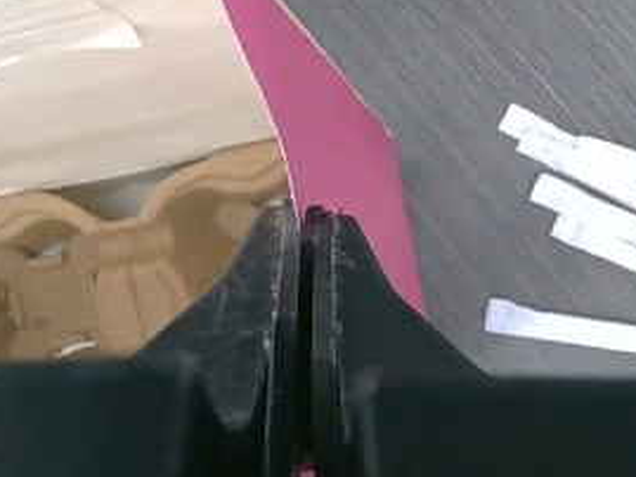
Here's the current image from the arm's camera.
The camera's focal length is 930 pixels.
* **point (x=388, y=353) depth (from camera):** 3.5 inches
* **point (x=370, y=303)/point (x=448, y=81) farther from lens:** Point (x=448, y=81)
* **sensor-to-point (x=474, y=317) distance:** 16.6 inches
* **true distance point (x=566, y=62) to point (x=448, y=81):** 2.2 inches
* **point (x=537, y=353) depth:** 16.5 inches
* **point-to-point distance point (x=388, y=353)–point (x=474, y=317):** 13.4 inches
* **point (x=627, y=237) to point (x=370, y=303) straight line:** 13.4 inches
